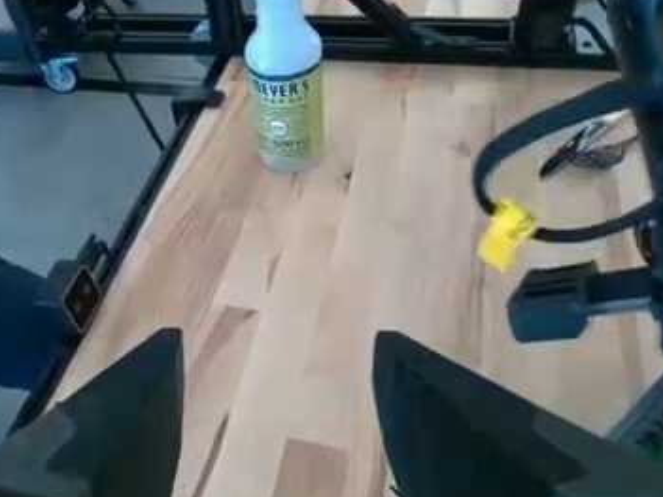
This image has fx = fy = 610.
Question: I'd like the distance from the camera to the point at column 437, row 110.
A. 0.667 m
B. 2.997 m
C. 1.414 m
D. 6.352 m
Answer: A

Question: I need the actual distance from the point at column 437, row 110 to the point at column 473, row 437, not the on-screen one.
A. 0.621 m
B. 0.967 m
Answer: A

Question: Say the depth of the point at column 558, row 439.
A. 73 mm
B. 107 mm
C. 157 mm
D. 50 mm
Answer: A

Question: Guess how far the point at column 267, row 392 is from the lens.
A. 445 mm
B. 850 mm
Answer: A

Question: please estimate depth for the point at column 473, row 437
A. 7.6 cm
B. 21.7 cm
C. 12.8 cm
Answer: A

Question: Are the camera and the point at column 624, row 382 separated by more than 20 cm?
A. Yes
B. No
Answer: A

